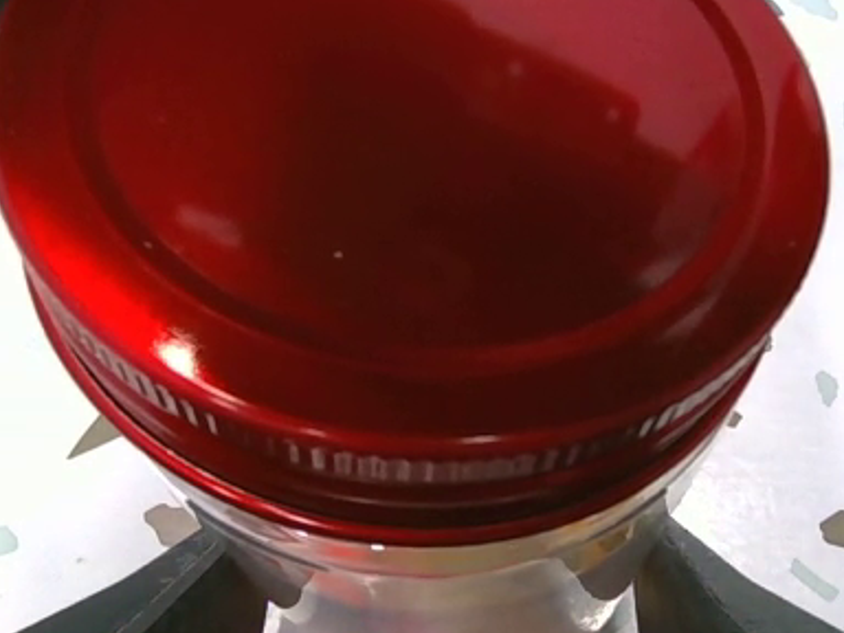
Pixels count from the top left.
The straight-line distance between the gripper tips and the red lid @ x=407, y=165 is 9.7 centimetres.
